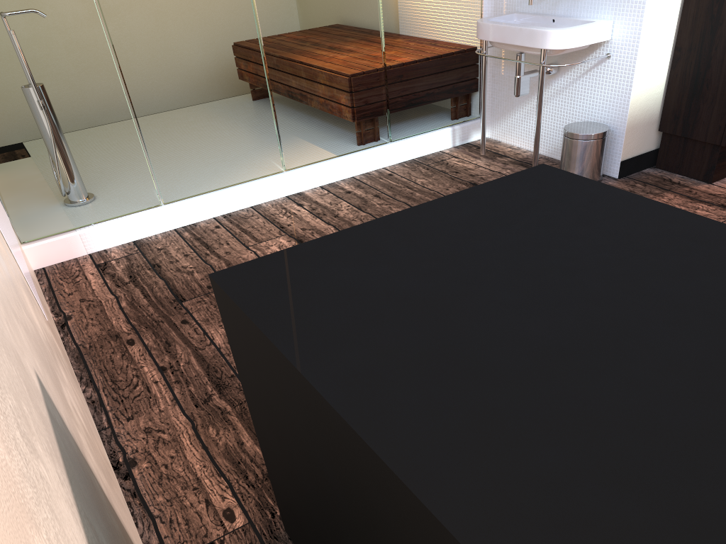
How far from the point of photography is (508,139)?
12.7 ft

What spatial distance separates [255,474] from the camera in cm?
176

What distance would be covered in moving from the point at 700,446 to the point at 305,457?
59 centimetres

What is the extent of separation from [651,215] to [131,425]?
5.23ft

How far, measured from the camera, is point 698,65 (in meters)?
2.96

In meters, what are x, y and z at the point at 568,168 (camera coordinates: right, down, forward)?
(1.05, -0.66, 3.23)

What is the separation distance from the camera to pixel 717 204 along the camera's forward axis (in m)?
2.93

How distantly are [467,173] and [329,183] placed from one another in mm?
781

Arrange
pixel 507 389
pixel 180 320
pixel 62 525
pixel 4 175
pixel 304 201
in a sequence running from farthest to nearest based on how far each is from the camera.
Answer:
1. pixel 304 201
2. pixel 4 175
3. pixel 180 320
4. pixel 507 389
5. pixel 62 525

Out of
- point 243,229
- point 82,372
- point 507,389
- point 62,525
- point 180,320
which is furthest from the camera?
point 243,229

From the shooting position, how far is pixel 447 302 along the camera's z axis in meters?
0.96

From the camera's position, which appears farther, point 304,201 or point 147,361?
point 304,201

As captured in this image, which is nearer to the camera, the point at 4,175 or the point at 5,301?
the point at 5,301

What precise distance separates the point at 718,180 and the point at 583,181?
2.30 meters

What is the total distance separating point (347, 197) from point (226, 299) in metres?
2.39

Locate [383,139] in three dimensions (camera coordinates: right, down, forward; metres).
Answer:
(0.12, -0.92, 3.67)

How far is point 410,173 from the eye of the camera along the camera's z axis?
361 centimetres

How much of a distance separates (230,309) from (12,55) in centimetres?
214

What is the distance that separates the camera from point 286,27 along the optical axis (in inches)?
121

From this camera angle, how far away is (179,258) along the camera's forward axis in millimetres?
2919

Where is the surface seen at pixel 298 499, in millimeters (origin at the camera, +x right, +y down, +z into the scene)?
(-130, 405, 1256)

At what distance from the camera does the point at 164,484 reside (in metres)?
1.76

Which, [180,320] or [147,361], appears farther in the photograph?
[180,320]
